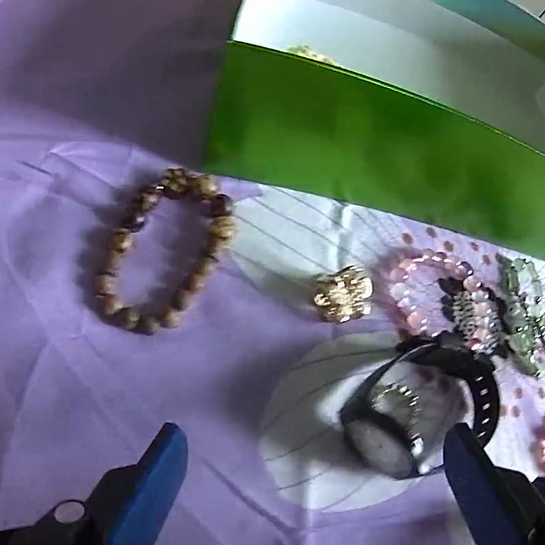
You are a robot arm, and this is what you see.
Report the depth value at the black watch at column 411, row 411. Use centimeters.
Depth: 17.5 cm.

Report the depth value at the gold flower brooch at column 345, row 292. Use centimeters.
Depth: 16.9 cm.

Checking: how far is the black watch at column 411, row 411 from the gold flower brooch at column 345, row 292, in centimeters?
~5.8 cm

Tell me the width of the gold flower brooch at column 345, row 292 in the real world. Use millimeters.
About 26 mm across.

